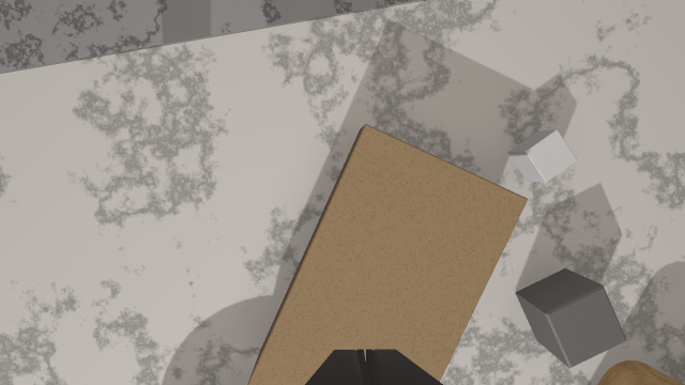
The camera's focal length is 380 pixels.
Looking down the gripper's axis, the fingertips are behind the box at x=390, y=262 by 0.109 meters.
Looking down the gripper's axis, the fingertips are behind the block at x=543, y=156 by 0.127 meters.
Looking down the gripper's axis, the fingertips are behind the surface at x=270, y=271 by 0.154 meters.
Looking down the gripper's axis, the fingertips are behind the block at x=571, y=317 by 0.115 meters.
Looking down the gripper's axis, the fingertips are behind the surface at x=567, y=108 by 0.152 meters.
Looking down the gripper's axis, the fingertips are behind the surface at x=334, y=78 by 0.150 meters.
